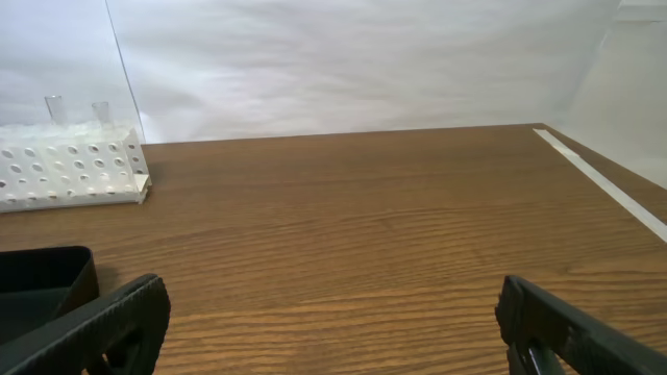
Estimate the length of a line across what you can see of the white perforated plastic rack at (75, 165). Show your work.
Real size ≈ 9.9 cm
Edge pixels: (71, 125), (75, 205)
Size in the image = √((75 - 71)² + (205 - 125)²) = 80 px
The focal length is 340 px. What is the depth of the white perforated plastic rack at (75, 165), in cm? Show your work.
Distance = focal length · real size / size in the image = 340 · 9.9 / 80 = 42.1 cm
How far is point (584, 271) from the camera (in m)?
0.350
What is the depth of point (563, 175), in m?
0.524
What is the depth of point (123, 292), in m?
0.081
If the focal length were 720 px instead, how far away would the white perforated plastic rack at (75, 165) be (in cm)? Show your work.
Distance = focal length · real size / size in the image = 720 · 9.9 / 80 = 89.1 cm
